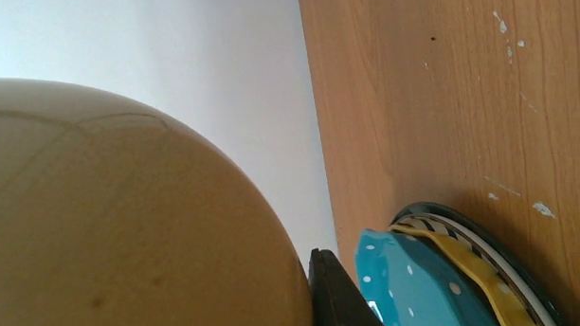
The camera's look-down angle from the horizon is 14 degrees.
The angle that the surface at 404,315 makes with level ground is 4 degrees.
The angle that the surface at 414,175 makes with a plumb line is 90 degrees.
